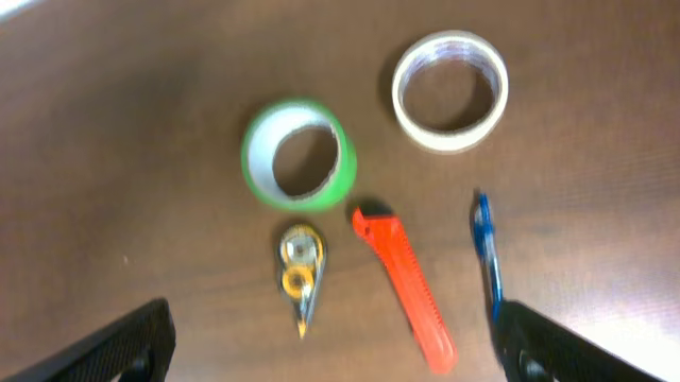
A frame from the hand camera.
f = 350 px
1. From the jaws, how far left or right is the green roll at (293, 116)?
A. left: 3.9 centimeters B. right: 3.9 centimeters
A.
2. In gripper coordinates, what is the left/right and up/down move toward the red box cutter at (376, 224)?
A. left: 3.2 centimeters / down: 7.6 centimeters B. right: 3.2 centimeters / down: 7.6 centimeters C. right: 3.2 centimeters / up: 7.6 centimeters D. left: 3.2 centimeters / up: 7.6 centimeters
B.
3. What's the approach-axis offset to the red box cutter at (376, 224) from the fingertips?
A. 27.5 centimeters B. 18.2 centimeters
B.
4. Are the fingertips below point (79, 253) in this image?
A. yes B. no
A.
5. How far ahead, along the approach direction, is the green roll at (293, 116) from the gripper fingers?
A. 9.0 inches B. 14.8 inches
A.
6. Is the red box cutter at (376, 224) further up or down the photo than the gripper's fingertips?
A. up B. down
A.
